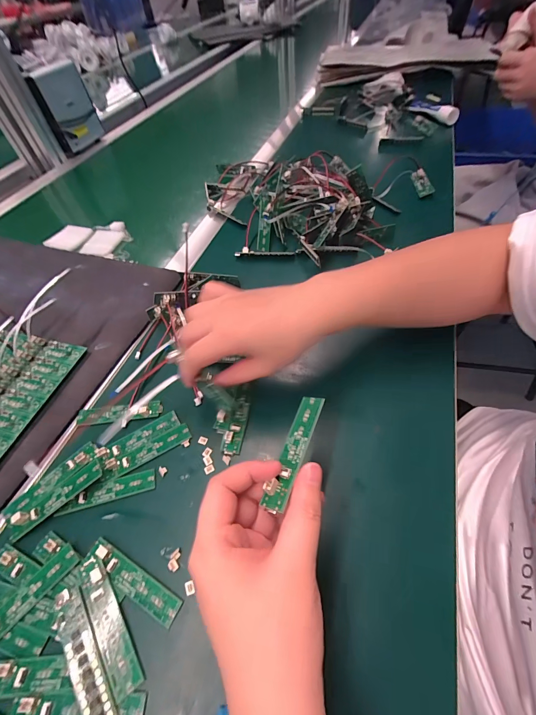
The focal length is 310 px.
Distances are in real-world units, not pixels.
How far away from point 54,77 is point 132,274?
571mm

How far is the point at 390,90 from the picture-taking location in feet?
2.566

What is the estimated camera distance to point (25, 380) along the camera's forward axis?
13.20 inches

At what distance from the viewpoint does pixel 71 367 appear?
0.343 meters

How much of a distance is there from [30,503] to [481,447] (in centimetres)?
43.6

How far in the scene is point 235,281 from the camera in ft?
1.335

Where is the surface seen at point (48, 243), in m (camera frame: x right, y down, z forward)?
(-0.358, -0.186, 0.505)

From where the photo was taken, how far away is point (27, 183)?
0.759 m

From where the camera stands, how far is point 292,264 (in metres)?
0.431

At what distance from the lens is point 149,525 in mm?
253

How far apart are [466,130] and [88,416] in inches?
47.78

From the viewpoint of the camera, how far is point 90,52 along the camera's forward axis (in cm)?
132.2

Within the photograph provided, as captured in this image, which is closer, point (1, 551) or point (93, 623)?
point (93, 623)

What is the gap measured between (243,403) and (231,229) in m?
0.315

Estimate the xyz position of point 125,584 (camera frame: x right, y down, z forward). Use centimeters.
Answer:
(-10.4, 16.6, 22.7)

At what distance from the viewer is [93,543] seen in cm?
24.4

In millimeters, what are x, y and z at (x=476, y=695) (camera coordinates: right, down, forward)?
(157, 254, 233)

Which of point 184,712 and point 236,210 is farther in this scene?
point 236,210

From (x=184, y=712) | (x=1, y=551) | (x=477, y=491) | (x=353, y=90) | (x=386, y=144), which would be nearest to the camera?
(x=184, y=712)

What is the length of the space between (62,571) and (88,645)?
0.054 metres

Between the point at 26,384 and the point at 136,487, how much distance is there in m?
0.179

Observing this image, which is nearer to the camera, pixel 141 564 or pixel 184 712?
pixel 184 712

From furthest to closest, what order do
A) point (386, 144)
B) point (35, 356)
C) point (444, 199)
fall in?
point (386, 144), point (444, 199), point (35, 356)
